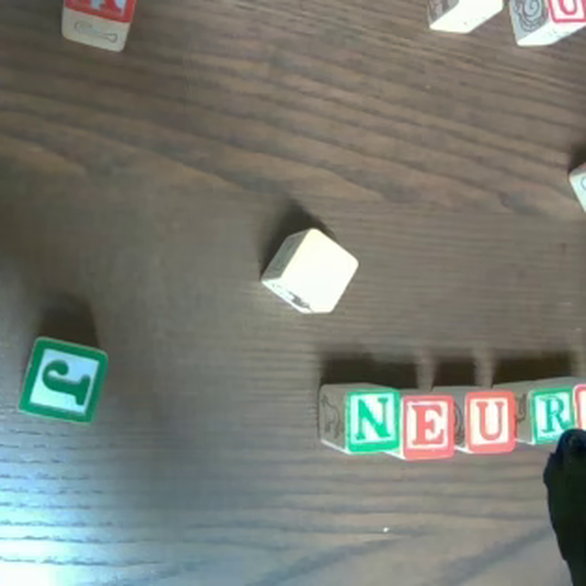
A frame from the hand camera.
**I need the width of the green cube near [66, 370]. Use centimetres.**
2.9 cm

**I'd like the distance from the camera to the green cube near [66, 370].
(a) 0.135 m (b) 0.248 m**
b

